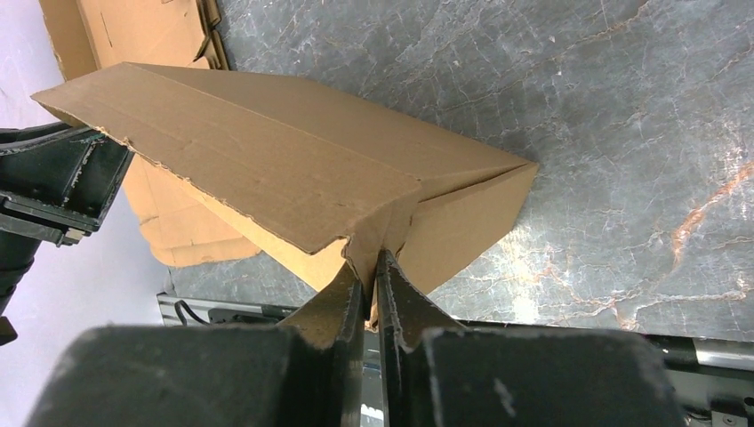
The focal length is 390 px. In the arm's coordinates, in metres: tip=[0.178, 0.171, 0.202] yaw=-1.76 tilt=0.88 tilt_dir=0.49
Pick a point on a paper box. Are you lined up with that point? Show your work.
Paper box: at (336, 178)
Where the gripper would land if lowered vertically: (521, 188)
Offset right in the picture ≈ -0.009 m
Offset up in the picture ≈ 0.031 m
Picture right, in the arm's axes = (cos(yaw), sin(yaw)) = (cos(-1.76), sin(-1.76)) = (-0.188, -0.982)
Picture up, in the arm's axes = (-sin(yaw), cos(yaw)) = (0.982, -0.188)
Move = offset right × picture right + offset up × picture up = -0.009 × (-0.188, -0.982) + 0.031 × (0.982, -0.188) = (0.032, 0.003) m
Target = tip + move = (0.178, 0.171) + (0.032, 0.003) = (0.210, 0.174) m
Length of the move = √(0.032² + 0.003²) = 0.032 m
Lined up (within 0.02 m)? 0.032 ≥ 0.02, so no
